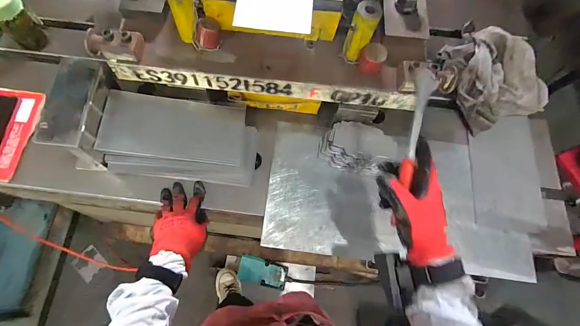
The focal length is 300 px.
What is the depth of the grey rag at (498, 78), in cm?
66.4
